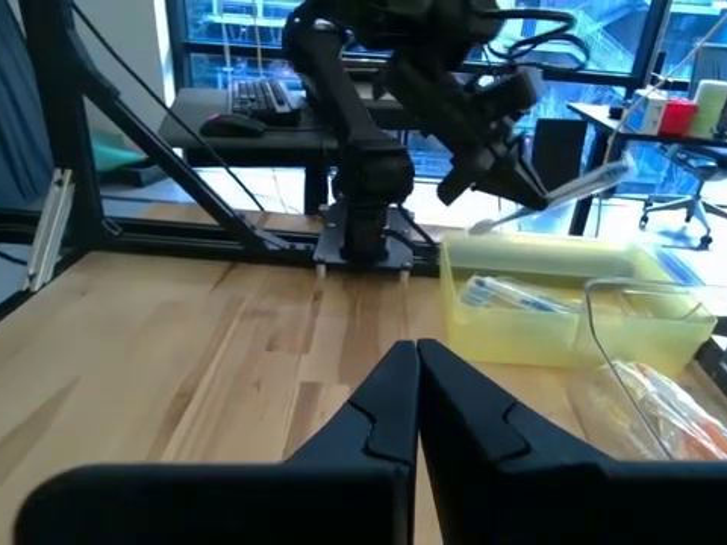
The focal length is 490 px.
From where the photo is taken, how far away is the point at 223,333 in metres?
0.50

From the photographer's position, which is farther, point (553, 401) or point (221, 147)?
point (221, 147)

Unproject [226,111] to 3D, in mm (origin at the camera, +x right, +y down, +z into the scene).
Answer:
(-300, -354, 1081)

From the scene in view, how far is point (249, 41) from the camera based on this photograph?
10.549ft

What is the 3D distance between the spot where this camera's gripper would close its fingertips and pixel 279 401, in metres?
0.33

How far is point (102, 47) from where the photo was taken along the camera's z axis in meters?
0.58

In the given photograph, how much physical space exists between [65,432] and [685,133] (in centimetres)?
238.6

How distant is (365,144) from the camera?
576mm

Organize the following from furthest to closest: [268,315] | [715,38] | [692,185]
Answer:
1. [692,185]
2. [715,38]
3. [268,315]

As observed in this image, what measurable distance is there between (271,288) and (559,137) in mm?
2954

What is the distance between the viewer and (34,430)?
0.38 metres

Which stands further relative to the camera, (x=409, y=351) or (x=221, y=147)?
(x=221, y=147)

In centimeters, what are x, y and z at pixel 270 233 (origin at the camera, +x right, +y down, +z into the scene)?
(-12.0, -5.0, 64.0)

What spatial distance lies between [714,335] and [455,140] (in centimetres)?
35.1

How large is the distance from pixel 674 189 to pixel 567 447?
161.89 inches

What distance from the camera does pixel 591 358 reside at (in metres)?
0.43

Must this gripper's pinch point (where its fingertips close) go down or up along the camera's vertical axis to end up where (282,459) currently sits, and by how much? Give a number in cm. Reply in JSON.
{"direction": "down", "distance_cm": 12.1}

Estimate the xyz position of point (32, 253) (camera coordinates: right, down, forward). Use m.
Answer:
(-0.378, -0.022, 0.566)

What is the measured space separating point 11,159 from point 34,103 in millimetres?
356

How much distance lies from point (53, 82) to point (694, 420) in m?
0.71

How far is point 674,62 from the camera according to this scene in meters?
3.07

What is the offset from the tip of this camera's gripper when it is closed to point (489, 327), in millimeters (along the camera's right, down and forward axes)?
(106, 34, 353)

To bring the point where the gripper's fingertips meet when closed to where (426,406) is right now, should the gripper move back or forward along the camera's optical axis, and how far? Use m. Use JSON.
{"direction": "back", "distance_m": 0.023}

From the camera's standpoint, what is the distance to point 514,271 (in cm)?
62.3

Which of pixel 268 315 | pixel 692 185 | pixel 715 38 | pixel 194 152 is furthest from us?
pixel 692 185

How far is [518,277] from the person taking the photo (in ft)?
2.05
